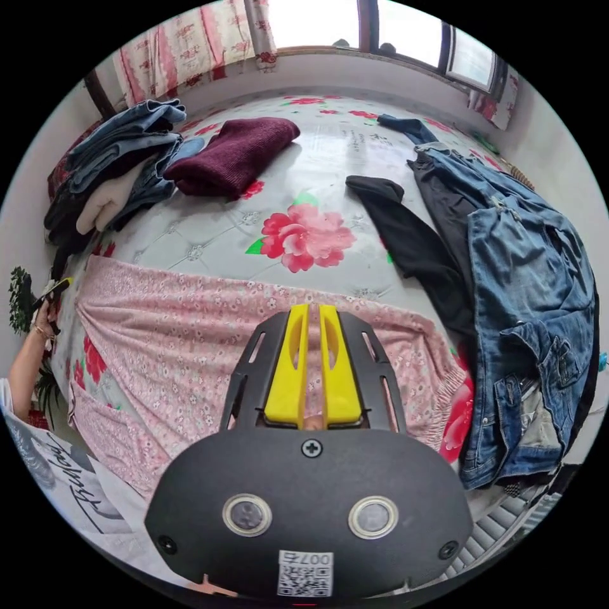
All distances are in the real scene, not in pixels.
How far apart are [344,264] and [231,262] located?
0.168 meters

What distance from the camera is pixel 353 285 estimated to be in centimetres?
23.1

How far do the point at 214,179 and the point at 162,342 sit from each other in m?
0.296

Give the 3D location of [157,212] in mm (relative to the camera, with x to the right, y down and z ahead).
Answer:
(-382, -255, 324)

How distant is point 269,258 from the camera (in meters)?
0.250

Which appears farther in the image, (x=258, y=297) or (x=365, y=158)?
(x=365, y=158)

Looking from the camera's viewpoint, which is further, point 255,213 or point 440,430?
point 255,213

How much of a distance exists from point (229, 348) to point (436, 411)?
0.287 metres

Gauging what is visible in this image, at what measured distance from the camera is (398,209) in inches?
9.60

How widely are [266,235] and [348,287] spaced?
15.1 cm

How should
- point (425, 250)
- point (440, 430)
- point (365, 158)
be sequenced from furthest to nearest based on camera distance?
point (365, 158), point (425, 250), point (440, 430)

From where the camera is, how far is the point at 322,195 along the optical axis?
284 mm

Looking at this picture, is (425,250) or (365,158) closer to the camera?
(425,250)

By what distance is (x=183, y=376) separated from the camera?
0.656ft

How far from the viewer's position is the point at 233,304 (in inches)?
8.90

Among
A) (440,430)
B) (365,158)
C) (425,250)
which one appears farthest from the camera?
(365,158)

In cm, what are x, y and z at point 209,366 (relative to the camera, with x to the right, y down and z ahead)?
(-12.5, 7.3, 20.8)

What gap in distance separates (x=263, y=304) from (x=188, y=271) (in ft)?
0.513

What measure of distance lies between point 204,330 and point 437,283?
1.101 feet

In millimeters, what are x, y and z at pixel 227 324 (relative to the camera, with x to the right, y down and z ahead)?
(-101, 18, 222)

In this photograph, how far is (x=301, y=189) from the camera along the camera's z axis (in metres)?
0.292

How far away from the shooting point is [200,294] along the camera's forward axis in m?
0.237

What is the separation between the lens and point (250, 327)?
219 millimetres
